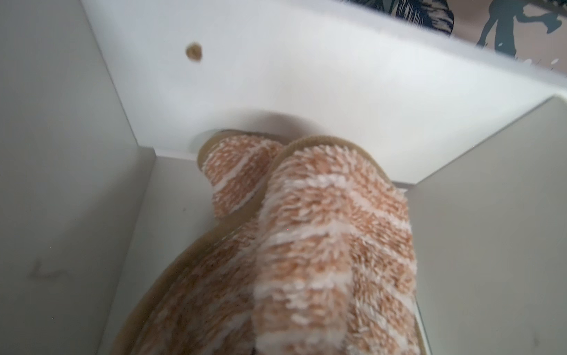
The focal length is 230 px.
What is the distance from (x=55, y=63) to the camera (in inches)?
2.66

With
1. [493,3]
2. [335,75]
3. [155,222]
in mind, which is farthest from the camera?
[493,3]

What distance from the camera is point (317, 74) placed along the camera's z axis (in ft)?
0.300

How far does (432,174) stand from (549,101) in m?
0.066

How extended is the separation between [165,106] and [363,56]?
0.086 meters

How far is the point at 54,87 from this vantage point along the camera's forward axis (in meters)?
0.069

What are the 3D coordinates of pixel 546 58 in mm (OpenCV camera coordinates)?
(507, -214, 439)

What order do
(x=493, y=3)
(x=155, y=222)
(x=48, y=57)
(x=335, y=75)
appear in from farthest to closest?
(x=493, y=3), (x=155, y=222), (x=335, y=75), (x=48, y=57)

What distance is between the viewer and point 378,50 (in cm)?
8.2

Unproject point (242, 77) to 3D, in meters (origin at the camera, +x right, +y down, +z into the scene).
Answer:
(-0.017, -0.038, 0.095)

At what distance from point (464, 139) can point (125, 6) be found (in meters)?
0.155

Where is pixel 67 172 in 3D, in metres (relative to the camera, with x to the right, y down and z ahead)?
(-0.072, -0.002, 0.079)

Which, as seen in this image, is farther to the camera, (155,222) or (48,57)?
(155,222)

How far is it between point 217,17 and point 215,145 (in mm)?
50

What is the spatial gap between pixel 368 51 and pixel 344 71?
0.010 metres

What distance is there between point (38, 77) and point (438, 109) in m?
0.144

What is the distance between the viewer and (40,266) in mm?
74

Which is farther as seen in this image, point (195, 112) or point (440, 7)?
point (440, 7)

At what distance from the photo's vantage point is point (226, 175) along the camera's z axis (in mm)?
105

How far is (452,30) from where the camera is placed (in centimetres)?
39.1

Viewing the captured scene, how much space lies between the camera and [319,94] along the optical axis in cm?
10.0

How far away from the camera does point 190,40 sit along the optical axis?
81 mm
